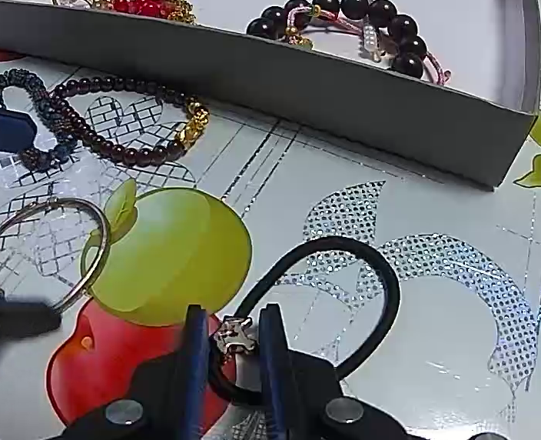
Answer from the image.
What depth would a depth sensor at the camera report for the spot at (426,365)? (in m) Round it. Around 0.12 metres.
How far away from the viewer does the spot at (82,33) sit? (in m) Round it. Somewhere near 0.19 metres.
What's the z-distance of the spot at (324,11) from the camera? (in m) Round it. 0.21 metres or so.
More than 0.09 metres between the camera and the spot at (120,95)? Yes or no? yes
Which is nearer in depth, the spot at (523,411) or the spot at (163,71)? It looks like the spot at (523,411) is nearer.
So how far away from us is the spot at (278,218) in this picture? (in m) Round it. 0.16 metres, roughly.
